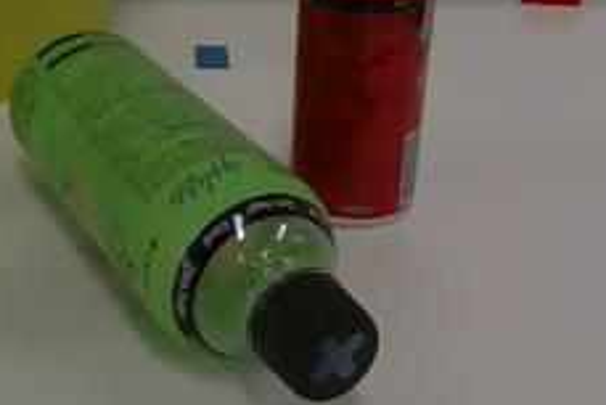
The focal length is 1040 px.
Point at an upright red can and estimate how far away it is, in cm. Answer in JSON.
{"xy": [363, 78], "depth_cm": 38.7}
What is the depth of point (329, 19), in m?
0.381
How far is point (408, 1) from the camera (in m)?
0.377
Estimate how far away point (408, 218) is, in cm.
43.1
